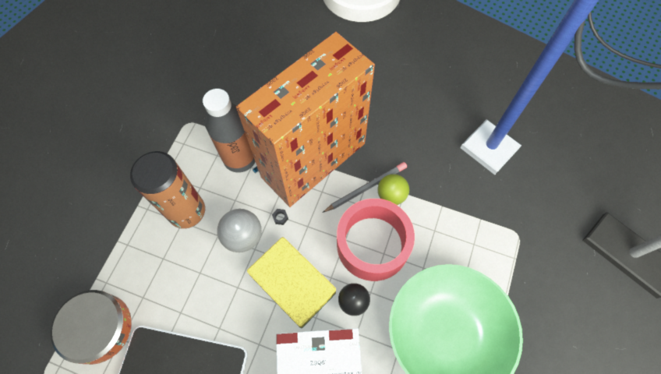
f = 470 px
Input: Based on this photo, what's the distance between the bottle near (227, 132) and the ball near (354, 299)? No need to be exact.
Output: approximately 10 inches
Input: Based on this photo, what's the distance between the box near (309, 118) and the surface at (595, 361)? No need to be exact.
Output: approximately 18 inches
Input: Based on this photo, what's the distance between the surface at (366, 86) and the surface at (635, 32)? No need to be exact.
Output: approximately 68 inches
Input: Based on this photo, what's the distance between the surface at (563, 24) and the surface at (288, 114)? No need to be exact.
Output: approximately 11 inches
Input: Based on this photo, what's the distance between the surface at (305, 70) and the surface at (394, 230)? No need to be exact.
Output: approximately 10 inches
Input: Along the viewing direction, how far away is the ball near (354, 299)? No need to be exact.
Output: approximately 22 inches
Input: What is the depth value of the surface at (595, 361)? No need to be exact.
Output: approximately 23 inches
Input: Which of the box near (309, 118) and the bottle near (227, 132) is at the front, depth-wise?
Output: the box
